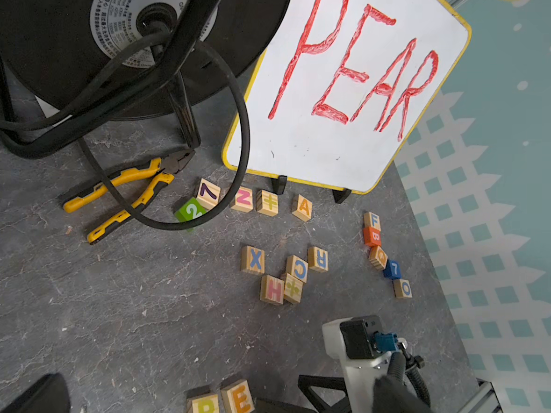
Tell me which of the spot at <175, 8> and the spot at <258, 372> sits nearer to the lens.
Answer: the spot at <175, 8>
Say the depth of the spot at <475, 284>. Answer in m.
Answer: 0.741 m
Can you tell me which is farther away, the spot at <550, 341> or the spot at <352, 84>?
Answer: the spot at <550, 341>
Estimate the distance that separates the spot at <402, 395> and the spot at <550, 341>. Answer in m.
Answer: 0.755 m
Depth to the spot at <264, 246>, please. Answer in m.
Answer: 0.449 m
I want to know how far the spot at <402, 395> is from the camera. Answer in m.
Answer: 0.089 m
